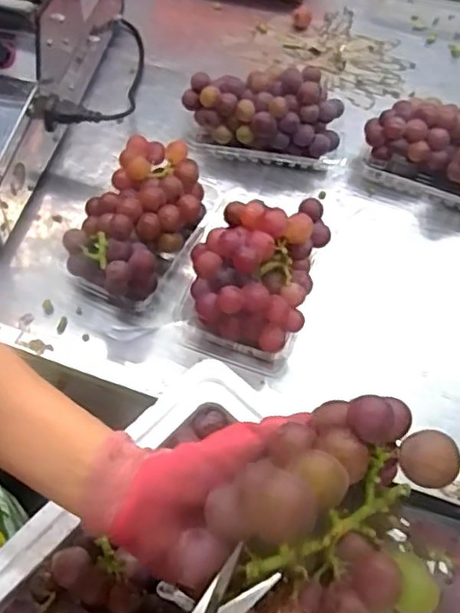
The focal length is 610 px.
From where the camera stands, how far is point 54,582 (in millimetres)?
408

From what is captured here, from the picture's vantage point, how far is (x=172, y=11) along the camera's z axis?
940 millimetres

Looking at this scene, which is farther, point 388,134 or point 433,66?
point 433,66

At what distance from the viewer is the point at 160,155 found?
26.15 inches

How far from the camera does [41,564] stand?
41.5cm

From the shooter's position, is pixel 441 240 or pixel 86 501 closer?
pixel 86 501

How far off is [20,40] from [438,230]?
0.501 m

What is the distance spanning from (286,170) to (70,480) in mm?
506

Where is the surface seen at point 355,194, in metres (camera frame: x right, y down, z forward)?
(0.146, -0.133, 0.740)

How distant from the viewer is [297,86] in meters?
0.688

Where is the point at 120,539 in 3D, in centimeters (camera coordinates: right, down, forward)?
(-6.1, 12.8, 33.2)

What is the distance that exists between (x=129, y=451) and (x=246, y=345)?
25.3cm

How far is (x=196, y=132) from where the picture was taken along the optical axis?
771mm

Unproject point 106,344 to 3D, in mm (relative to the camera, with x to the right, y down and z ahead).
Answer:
(-121, 37, 584)

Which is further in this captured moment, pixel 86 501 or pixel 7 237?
pixel 7 237

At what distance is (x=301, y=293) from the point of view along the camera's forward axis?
1.901 feet

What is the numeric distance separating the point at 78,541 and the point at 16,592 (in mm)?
52

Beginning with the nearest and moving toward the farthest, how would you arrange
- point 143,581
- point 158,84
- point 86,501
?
point 86,501 → point 143,581 → point 158,84

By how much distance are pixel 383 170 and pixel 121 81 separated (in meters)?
0.369

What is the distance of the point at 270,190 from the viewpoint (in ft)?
2.369

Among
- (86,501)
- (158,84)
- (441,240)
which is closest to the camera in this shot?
(86,501)

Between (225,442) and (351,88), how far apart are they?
64.3 centimetres

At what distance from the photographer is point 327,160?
74.3 cm
